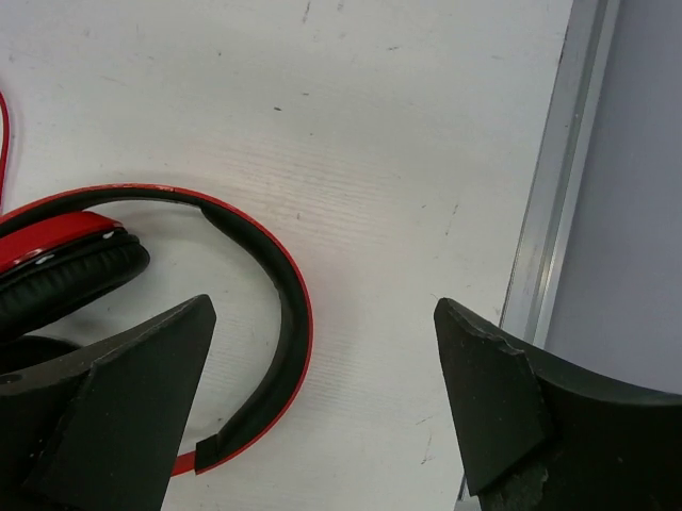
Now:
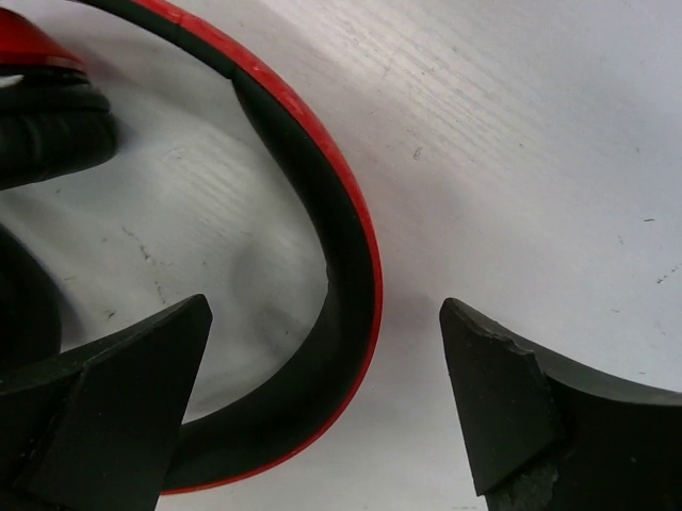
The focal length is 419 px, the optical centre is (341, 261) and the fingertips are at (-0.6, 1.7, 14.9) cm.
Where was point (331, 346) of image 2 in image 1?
[292, 330]
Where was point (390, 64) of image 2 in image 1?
[268, 181]
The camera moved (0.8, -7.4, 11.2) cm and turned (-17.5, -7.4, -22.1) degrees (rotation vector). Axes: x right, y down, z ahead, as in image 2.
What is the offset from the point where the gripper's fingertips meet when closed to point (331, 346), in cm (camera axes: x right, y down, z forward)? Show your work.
Match in image 1: (292, 330)
Lens distortion: small
With the camera's turn undone = (292, 330) rotated by (17.5, 7.4, 22.1) degrees = (348, 191)
Parallax in y = 191 − 346 = -155 px
Pixels from centre = 191 − 261 = -70 px
Depth = (focal length × move down − pixels from centre × move ahead) / parallax = (419 × (-7.4) − (-70) × 11.2) / (-155) = (-3100.6 − (-784)) / (-155) = -2316.6 / (-155) = 14.9 cm
Right of the camera = (x − centre x) × depth / focal length = (331 − 341) × 14.9 / 419 = -0.4 cm
Down from the camera = (y − centre y) × depth / focal length = (346 − 261) × 14.9 / 419 = 3.0 cm
Offset = (right, down, depth) − fingertips = (-0.4, 3.0, 14.9) − (-0.6, 1.7, 14.9) = (0.2, 1.3, 0.0) cm
Between the fingers? yes
